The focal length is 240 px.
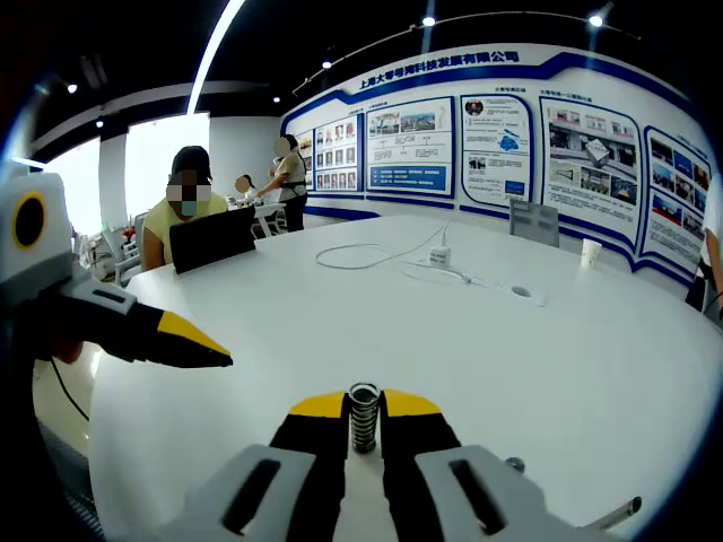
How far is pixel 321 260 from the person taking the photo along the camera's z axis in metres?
0.490

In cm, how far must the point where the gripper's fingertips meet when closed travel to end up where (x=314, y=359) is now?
10.5

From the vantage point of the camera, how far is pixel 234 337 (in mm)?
238

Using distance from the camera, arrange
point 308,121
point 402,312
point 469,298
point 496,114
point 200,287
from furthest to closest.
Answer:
point 308,121 → point 496,114 → point 200,287 → point 469,298 → point 402,312

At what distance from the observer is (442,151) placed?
6.520ft

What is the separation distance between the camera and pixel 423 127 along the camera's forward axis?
6.629 ft

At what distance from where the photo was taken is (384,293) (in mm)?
349

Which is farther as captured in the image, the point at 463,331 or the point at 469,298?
the point at 469,298

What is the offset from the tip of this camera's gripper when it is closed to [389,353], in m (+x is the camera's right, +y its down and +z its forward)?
(0.019, 0.011, 0.098)

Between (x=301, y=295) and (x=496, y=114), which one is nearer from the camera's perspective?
(x=301, y=295)

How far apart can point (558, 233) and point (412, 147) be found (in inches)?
65.36

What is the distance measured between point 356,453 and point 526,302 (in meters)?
0.332

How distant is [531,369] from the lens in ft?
0.602

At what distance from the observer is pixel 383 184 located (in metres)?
2.638

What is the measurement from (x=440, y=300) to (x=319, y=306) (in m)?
0.168

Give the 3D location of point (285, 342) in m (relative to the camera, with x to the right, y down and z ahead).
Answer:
(-0.086, 0.067, 0.236)

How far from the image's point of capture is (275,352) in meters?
0.219

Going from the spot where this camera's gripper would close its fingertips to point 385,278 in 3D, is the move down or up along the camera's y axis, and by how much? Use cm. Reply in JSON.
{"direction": "up", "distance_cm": 6.4}

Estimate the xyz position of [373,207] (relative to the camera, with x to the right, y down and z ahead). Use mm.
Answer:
(92, -903, 2865)

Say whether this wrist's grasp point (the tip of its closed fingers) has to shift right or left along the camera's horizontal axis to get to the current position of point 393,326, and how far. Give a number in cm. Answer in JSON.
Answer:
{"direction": "right", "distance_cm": 2.8}

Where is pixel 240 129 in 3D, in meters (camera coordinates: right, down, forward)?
(-2.378, -2.843, 3.360)

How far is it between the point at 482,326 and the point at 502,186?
6.467 ft

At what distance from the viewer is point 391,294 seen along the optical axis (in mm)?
346

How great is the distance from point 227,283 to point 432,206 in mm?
2253

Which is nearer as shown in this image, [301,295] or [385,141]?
[301,295]

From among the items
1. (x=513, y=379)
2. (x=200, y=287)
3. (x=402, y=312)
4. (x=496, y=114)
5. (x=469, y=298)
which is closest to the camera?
(x=513, y=379)

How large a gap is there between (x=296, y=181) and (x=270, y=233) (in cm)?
62.2
